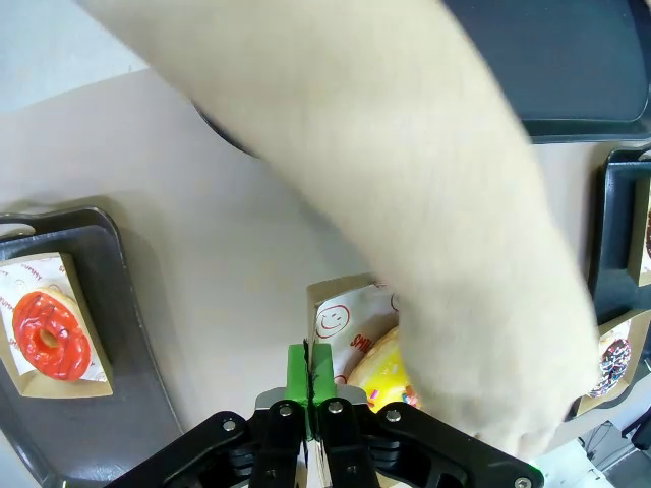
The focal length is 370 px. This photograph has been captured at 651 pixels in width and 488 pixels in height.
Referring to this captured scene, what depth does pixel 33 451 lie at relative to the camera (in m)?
0.337

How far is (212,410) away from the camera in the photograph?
0.355 m

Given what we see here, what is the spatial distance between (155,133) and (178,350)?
201 mm

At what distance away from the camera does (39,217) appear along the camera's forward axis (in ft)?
0.870

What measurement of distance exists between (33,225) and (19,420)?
0.273 meters

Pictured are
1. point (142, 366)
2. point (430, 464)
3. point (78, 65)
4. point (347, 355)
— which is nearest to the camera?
point (430, 464)

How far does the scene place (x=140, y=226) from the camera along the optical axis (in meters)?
0.296

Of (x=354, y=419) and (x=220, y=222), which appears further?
(x=220, y=222)

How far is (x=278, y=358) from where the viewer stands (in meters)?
0.348

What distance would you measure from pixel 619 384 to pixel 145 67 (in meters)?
0.758

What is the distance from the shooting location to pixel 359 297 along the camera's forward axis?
0.159 meters

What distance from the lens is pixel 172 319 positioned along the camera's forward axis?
0.322 m

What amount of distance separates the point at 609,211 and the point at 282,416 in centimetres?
44.1

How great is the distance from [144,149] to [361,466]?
29.2 cm

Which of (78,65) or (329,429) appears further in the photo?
(78,65)

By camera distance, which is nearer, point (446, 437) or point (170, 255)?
point (446, 437)

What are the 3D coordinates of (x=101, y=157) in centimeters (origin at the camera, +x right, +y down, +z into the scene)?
(-18.8, -8.2, 27.5)

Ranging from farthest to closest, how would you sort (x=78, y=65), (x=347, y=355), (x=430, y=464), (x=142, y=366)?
(x=142, y=366) → (x=78, y=65) → (x=347, y=355) → (x=430, y=464)

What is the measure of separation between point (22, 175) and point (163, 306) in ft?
0.625

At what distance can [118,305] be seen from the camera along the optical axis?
305 mm

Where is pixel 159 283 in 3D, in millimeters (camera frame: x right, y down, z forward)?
(-144, 28, 311)

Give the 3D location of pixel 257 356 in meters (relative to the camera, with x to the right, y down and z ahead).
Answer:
(-0.059, 0.101, 0.345)

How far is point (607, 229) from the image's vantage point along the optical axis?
346 mm
